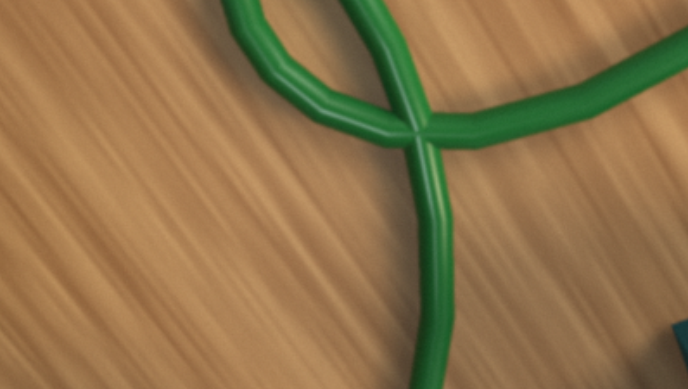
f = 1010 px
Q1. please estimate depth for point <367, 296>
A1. Point <367, 296> sits about 15.3 cm away.

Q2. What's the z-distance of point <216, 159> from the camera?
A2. 14.8 cm.

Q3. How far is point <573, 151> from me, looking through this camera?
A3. About 14.4 cm from the camera.

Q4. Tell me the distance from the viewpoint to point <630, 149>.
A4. It's 14.4 cm away.

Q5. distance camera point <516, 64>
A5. Its depth is about 14.1 cm.

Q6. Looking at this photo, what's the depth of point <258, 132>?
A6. The depth is 14.7 cm.

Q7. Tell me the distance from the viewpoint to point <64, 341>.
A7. 15.8 cm.

